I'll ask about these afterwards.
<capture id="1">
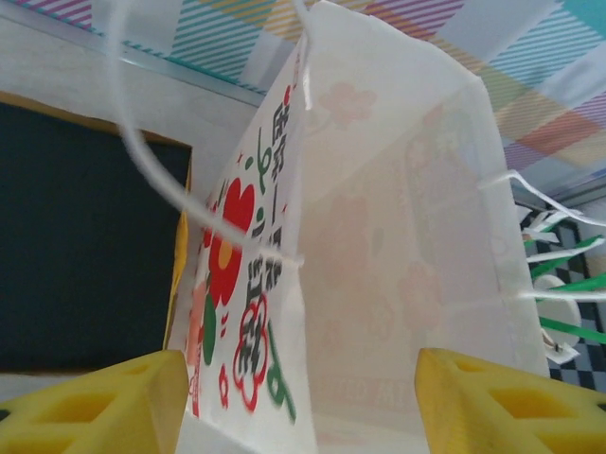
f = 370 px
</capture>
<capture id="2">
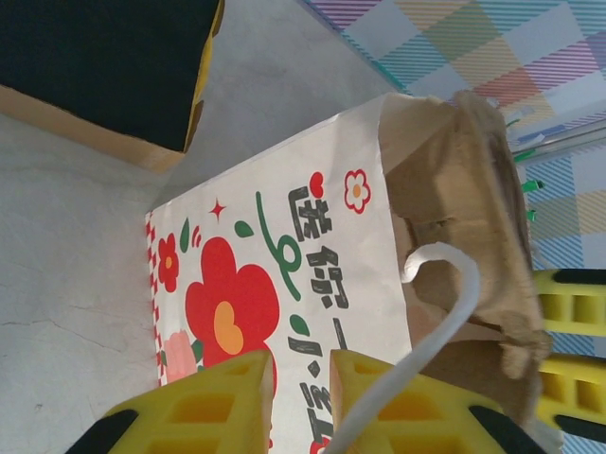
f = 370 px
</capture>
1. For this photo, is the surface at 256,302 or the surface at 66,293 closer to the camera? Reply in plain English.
That's the surface at 256,302.
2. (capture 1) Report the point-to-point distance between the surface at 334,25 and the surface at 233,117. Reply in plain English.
The distance is about 0.290 m.
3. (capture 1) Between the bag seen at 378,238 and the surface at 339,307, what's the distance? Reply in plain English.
I get 0.079 m.
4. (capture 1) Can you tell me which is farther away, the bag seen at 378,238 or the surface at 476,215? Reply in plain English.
The bag seen at 378,238 is the more distant one.
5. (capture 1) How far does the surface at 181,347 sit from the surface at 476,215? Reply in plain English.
The distance is about 0.282 m.
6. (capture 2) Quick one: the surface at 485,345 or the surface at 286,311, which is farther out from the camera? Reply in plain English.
The surface at 286,311 is deeper.
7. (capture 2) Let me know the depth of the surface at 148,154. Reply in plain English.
0.314 m, roughly.
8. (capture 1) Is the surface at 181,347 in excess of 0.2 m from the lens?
Yes.
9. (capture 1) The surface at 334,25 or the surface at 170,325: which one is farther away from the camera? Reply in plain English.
Looks like the surface at 170,325.
